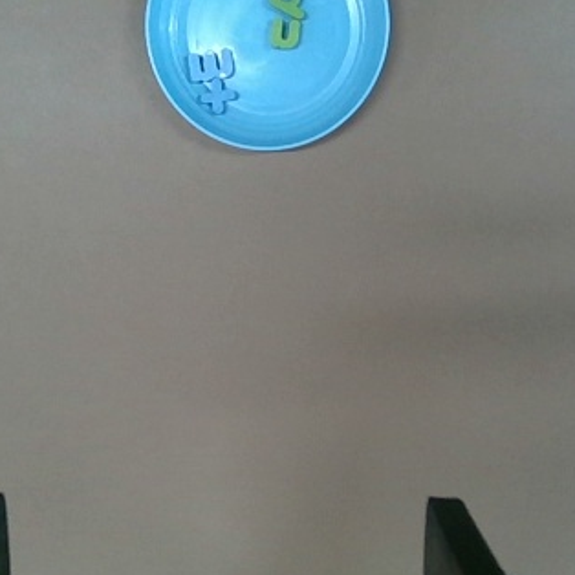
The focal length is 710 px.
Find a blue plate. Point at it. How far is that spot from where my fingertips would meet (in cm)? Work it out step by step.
Where the fingertips would meet: at (215, 538), depth ≈ 16.4 cm
Blue plate: at (268, 0), depth ≈ 59.4 cm
Forward = object depth − fingertip depth = 59.4 − 16.4 = 43.0 cm
Right of the fingertips ≈ 1.7 cm
Down from the fingertips ≈ -28.8 cm
Total distance = √(forward² + right² + down²) = √(43.0² + 1.7² + (-28.8)²) = 51.8 cm
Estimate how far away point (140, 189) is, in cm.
63.4
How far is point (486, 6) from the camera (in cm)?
59.3
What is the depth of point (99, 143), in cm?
62.7
